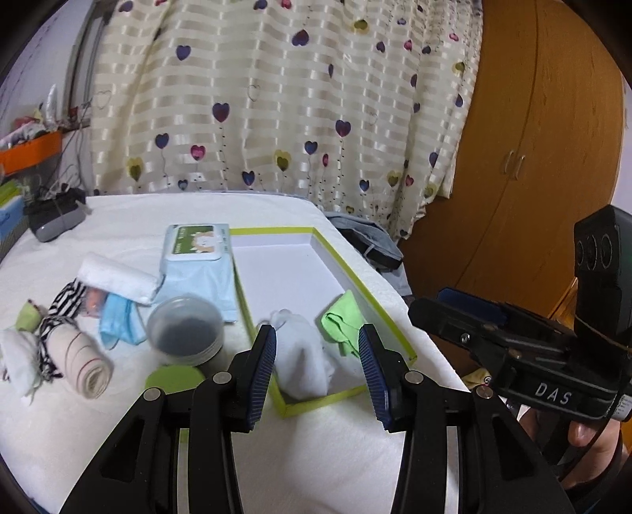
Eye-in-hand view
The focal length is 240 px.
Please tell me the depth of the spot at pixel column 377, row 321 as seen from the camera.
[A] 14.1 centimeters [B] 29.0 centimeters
[B]
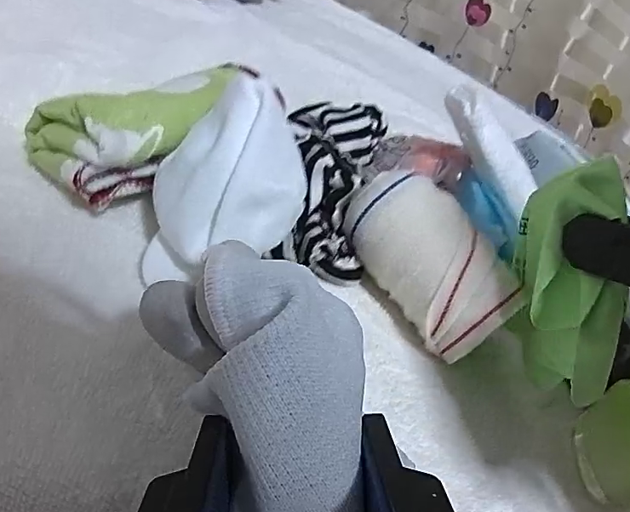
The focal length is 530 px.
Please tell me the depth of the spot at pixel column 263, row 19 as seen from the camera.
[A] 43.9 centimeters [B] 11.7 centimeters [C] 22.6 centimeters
[A]
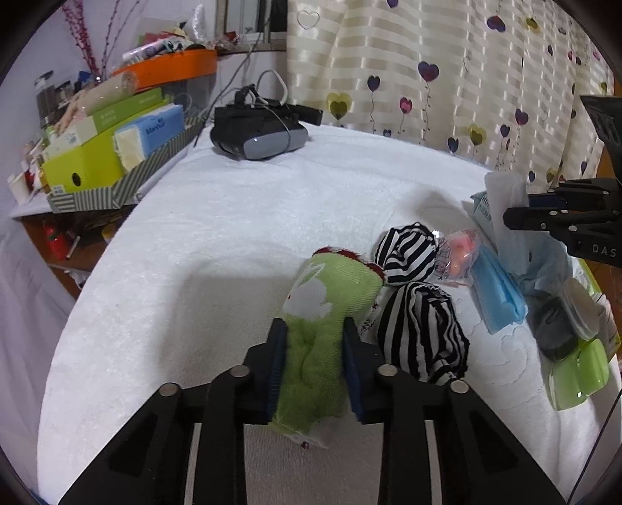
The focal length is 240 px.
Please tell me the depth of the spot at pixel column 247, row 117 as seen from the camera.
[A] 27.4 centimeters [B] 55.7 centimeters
[A]
